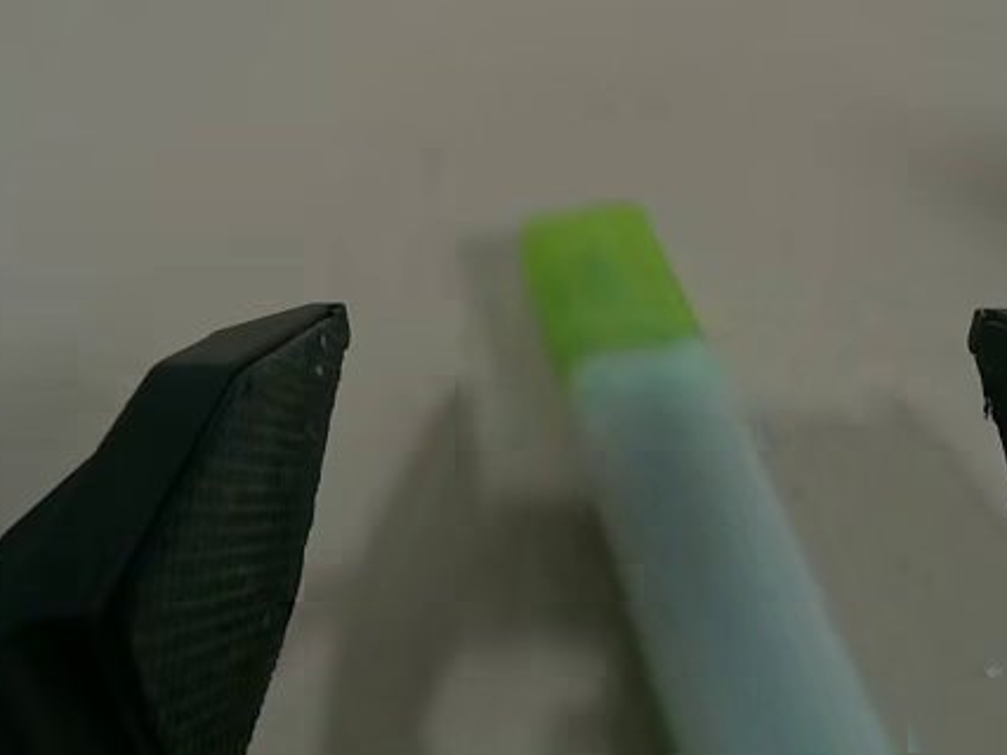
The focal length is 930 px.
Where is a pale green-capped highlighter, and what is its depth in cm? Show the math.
Position in the image: (701, 520)
Edges: (620, 566), (779, 505)
Apparent span = √((779 − 620)² + (566 − 505)²) = 170 px
Physical span ≈ 2.2 cm
Distance = focal length × physical span ÷ apparent span = 930 × 2.2 ÷ 170 = 12.0 cm
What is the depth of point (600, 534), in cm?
12.5
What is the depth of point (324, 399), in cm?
9.8
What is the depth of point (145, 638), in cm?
5.9
